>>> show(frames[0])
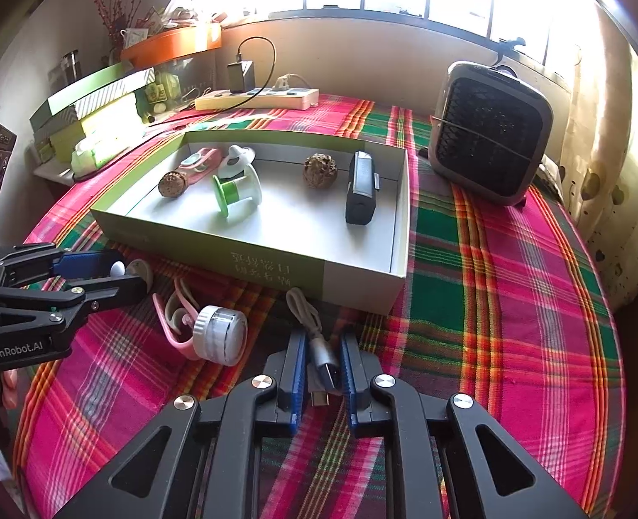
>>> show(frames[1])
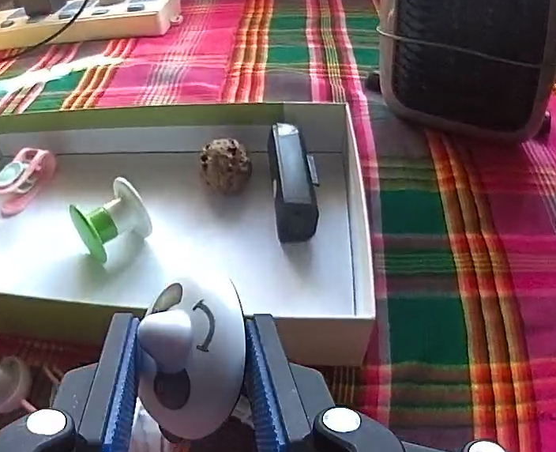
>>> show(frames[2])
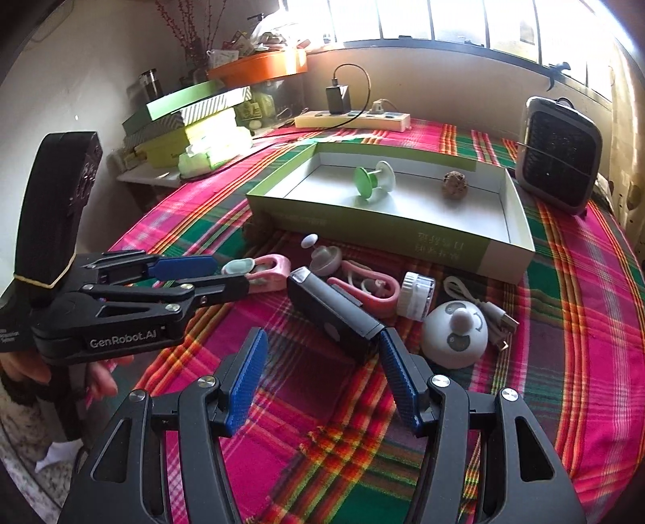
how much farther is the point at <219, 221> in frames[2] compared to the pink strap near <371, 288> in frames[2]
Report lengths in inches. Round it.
about 4 inches
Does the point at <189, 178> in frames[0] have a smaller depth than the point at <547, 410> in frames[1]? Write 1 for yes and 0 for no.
0
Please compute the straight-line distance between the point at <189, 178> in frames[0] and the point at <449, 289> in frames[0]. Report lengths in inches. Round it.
about 9 inches
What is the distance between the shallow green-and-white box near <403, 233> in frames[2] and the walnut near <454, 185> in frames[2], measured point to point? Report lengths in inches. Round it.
about 4 inches
